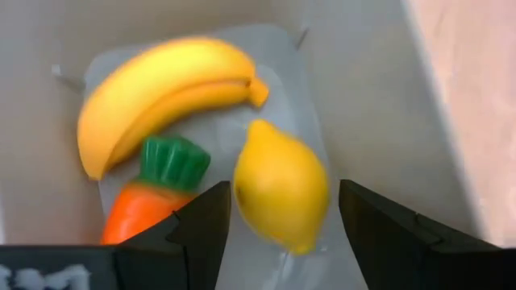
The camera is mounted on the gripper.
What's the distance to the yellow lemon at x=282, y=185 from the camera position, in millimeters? The depth is 102 millimeters.
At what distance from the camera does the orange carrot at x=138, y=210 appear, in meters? Around 0.098 meters.
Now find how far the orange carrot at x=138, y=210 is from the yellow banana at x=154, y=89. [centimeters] Around 5.1 centimeters.
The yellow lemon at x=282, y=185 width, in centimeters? I'd estimate 4.2 centimeters.
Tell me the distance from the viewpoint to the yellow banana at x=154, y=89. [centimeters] It's roughly 11.2 centimeters from the lens.
